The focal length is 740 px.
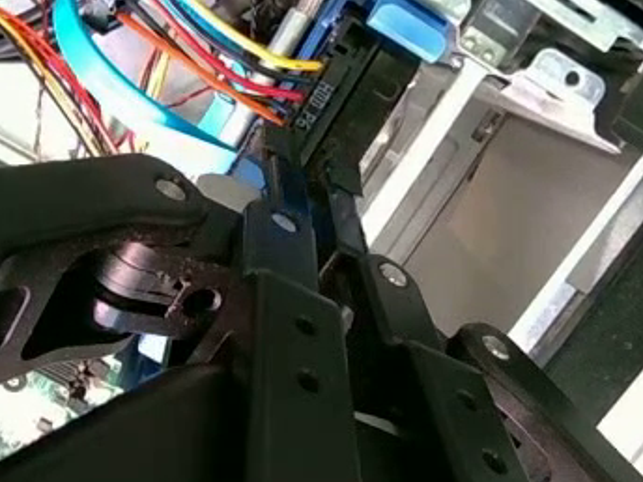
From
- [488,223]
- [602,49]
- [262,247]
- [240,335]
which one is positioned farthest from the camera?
[488,223]

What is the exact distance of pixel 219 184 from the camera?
127 mm

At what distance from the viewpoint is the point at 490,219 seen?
0.907 feet

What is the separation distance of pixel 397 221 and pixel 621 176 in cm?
17.6

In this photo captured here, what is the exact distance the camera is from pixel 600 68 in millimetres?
168

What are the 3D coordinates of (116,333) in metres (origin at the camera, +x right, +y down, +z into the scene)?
(-0.031, 0.014, 0.111)

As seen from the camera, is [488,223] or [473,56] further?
[488,223]

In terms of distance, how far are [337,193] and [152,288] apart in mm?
51

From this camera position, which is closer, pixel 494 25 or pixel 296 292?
pixel 296 292

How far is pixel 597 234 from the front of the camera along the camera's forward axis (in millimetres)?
168

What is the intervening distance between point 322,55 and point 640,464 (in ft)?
1.060

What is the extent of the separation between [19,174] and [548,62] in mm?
120

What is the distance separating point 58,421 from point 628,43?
29.5 centimetres

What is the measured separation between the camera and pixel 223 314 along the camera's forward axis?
102 mm

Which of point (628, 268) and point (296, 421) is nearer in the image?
point (296, 421)

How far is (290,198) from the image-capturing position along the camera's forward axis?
0.432 ft

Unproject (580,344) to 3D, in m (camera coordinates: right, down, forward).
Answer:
(0.057, 0.023, 0.169)

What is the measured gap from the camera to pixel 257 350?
3.31 inches

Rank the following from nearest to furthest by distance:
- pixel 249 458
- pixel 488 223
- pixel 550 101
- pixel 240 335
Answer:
pixel 249 458
pixel 240 335
pixel 550 101
pixel 488 223

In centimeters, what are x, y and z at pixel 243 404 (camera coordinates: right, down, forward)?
(-0.8, 1.8, 7.9)

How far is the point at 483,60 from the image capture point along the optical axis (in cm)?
16.8

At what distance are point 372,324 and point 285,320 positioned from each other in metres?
0.026

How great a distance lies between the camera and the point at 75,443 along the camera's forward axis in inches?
2.73
